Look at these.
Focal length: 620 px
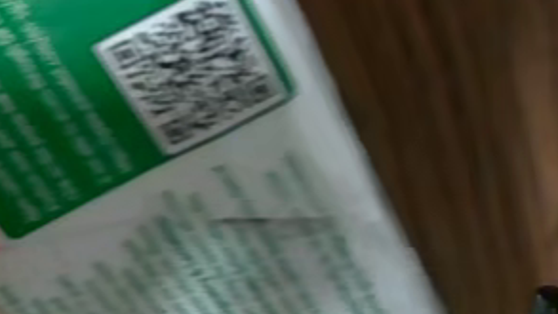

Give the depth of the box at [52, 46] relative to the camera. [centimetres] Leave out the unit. 5.7
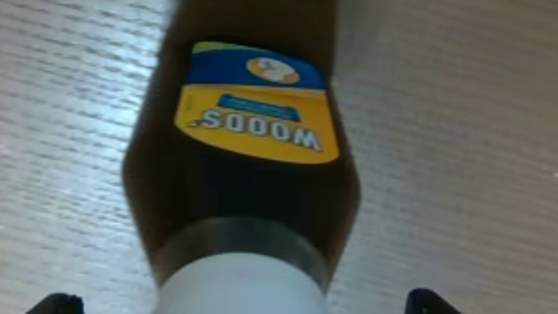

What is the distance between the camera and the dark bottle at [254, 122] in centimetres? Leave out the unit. 12.9
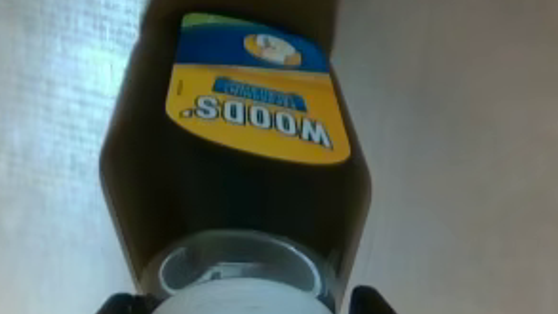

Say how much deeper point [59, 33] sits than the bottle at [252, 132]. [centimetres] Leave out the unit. 5.0
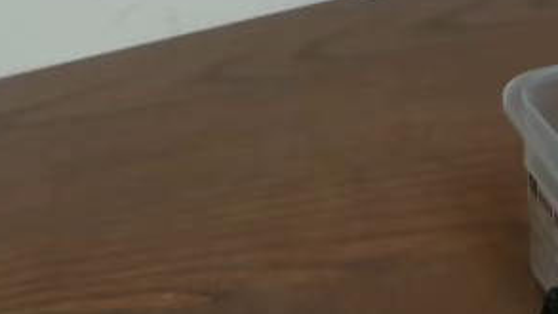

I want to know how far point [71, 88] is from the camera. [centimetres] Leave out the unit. 55.2
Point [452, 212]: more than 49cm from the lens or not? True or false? false
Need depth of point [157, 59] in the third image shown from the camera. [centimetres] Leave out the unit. 12.8
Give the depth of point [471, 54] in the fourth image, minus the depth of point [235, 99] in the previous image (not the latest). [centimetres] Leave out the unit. 36.0
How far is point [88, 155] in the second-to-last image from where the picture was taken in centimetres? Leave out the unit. 18.3
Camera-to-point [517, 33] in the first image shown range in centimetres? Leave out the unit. 9.4
